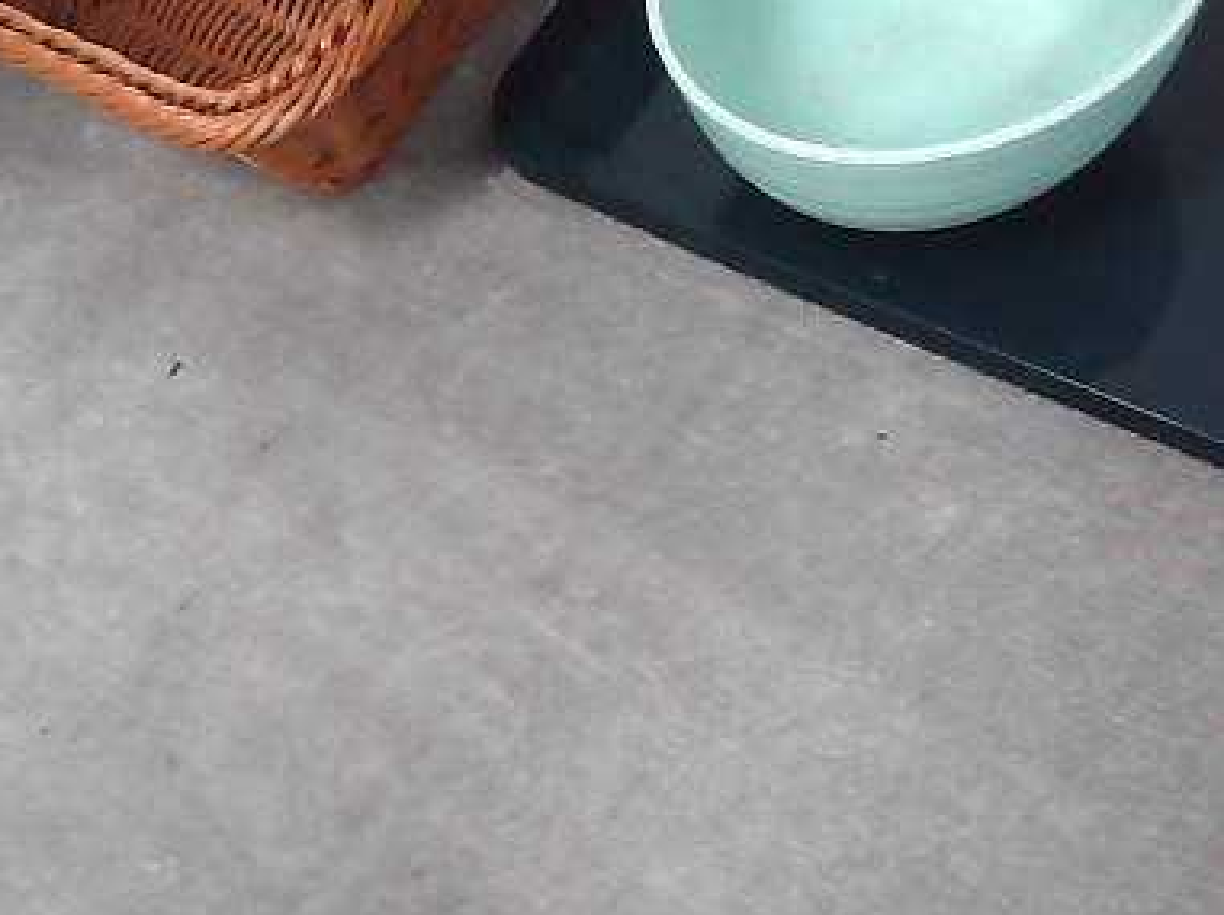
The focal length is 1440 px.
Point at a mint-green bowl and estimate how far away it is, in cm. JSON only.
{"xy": [904, 59], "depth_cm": 37.3}
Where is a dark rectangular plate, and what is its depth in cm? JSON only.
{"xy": [1209, 293], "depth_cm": 32.2}
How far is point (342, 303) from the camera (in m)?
0.410
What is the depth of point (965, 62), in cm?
36.7
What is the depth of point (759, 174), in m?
0.334
